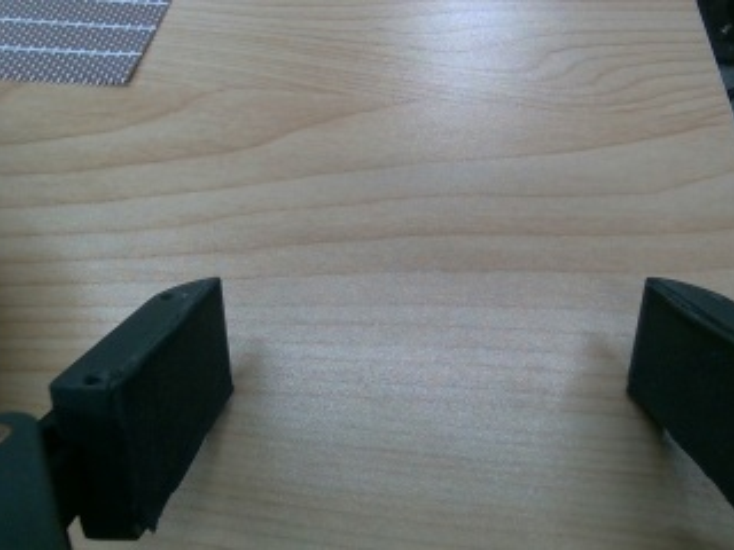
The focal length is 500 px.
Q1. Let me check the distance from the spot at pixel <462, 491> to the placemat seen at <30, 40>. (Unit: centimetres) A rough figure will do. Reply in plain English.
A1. The straight-line distance between the spot at pixel <462, 491> and the placemat seen at <30, 40> is 18 centimetres.

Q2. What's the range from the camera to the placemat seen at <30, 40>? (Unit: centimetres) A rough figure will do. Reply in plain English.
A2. The estimated depth of the placemat seen at <30, 40> from the camera is 16 centimetres.

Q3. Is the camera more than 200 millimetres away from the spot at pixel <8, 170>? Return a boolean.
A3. False

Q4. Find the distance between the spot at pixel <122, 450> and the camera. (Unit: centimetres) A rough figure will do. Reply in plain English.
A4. Along the camera's viewing axis, the spot at pixel <122, 450> is 6 centimetres out.

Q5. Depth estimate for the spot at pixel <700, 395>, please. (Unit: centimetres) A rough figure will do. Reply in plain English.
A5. The z-distance from the camera to the spot at pixel <700, 395> is 7 centimetres.

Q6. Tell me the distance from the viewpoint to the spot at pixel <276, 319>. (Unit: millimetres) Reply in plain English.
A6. The distance from the camera to the spot at pixel <276, 319> is 109 millimetres.

